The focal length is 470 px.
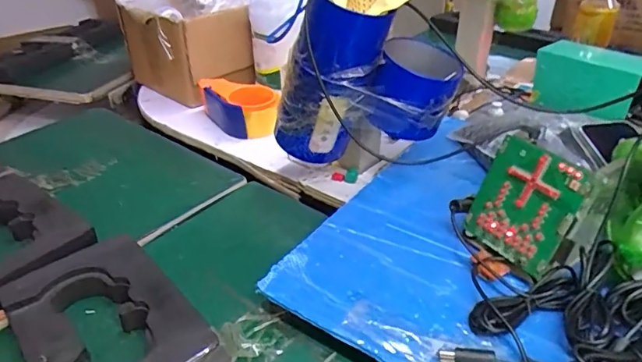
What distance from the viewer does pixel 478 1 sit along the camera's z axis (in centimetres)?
76.1

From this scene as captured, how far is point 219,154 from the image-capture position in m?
0.741

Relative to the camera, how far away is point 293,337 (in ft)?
1.423

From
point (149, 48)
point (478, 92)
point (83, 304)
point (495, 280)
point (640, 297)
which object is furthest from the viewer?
point (149, 48)

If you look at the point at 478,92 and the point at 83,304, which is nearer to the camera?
the point at 83,304

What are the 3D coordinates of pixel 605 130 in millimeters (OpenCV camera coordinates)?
(329, -58, 541)

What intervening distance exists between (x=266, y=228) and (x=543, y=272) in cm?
31.3

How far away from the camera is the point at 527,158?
0.422m

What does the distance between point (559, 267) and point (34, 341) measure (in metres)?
0.463

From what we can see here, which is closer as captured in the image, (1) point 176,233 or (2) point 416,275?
(2) point 416,275

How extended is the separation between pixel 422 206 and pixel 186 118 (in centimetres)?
51.3

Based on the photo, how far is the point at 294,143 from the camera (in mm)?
571

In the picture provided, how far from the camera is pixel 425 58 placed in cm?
54.0

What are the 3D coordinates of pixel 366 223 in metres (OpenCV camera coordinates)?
(0.050, 0.047, 0.514)

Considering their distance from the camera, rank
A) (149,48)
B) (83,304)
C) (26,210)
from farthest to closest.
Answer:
(149,48), (26,210), (83,304)

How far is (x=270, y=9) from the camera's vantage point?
0.792 metres

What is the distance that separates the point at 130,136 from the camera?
0.817 meters

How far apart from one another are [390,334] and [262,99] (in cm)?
46.6

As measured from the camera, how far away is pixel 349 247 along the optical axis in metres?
0.483

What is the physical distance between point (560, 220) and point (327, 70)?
267 mm

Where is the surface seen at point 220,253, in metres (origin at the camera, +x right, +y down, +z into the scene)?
(-0.119, 0.086, 0.554)

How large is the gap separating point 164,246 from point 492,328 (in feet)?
1.236

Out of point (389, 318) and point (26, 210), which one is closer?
point (389, 318)
